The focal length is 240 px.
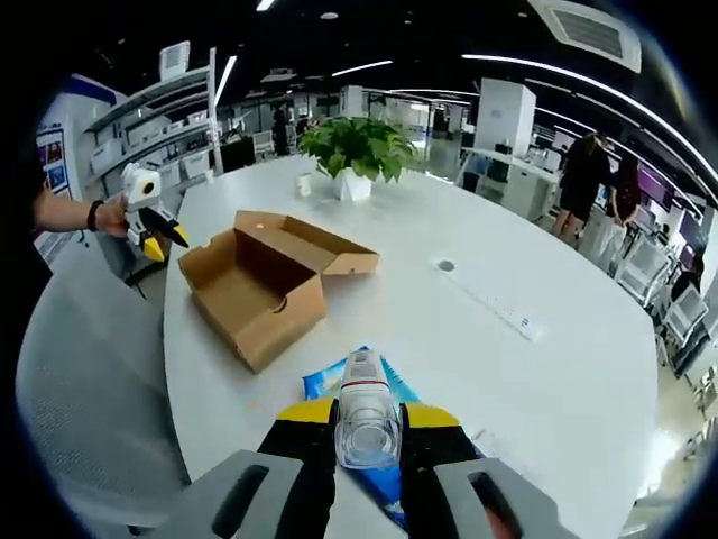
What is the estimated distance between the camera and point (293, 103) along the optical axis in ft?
14.459

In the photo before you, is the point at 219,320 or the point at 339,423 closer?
the point at 339,423

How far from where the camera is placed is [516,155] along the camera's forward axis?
3770mm

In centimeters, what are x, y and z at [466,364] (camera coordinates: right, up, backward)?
(14.9, -11.4, -32.7)

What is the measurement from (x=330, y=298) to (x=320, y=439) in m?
0.363

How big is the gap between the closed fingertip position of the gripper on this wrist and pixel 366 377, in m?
0.015

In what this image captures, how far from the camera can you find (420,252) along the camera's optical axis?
21.58 inches

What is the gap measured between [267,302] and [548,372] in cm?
51.6

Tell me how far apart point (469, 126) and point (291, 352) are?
6151 millimetres

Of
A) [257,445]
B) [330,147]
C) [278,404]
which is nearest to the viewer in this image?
[257,445]

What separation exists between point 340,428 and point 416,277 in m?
0.415

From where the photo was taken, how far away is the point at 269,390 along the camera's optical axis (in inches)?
11.30

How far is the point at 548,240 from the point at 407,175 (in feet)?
2.396

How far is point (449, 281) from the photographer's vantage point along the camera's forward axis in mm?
472

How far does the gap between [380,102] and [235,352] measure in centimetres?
685.0

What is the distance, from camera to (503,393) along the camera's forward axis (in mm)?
285

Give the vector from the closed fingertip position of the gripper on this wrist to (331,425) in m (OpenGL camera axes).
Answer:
(-0.026, 0.002, 0.046)

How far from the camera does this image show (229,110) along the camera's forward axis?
3758 mm

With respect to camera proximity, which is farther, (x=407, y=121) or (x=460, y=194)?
(x=407, y=121)

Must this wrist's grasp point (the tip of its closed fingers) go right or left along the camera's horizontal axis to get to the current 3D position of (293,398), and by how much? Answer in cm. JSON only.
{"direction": "left", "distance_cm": 11.1}

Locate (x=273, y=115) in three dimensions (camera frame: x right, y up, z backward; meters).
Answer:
(-2.333, 4.274, -4.312)

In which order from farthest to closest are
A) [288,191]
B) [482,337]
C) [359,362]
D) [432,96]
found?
[432,96], [288,191], [482,337], [359,362]

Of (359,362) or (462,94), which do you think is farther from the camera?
(462,94)

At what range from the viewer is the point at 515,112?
3.187 metres

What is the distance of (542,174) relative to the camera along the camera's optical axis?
7.096 ft

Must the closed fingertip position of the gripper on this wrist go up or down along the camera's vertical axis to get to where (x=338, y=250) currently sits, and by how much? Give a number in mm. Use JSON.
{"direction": "up", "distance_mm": 138}

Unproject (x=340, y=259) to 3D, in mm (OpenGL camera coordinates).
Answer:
(-41, 44, -350)
